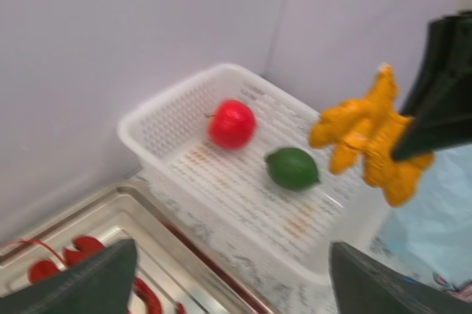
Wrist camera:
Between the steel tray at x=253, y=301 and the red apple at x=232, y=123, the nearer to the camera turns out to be the steel tray.
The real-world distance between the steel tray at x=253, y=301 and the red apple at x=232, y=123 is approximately 0.274 meters.
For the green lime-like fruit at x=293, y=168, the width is 0.076 meters.
